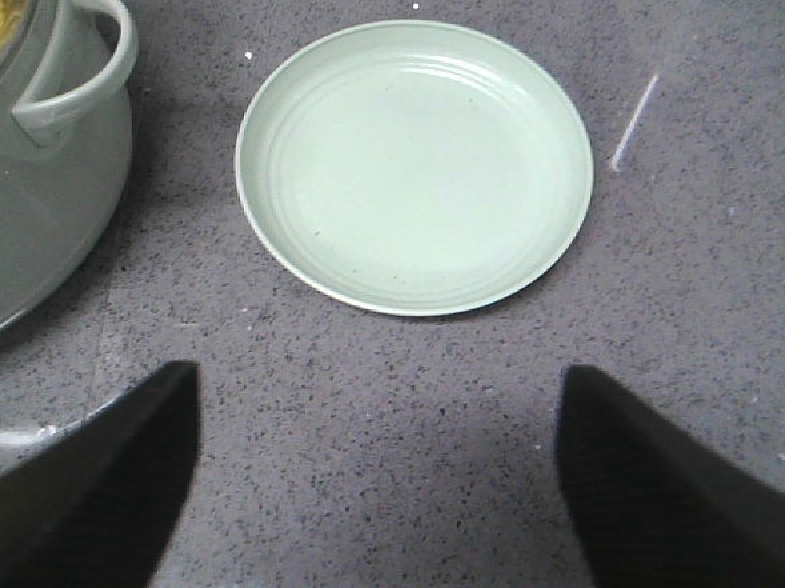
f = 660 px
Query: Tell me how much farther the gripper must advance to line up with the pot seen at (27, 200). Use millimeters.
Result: roughly 177 mm
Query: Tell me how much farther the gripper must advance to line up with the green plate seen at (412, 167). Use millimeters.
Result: roughly 282 mm
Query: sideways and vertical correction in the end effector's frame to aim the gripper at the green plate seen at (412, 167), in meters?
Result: right: 0.019 m, down: 0.026 m
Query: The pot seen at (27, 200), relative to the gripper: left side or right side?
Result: left
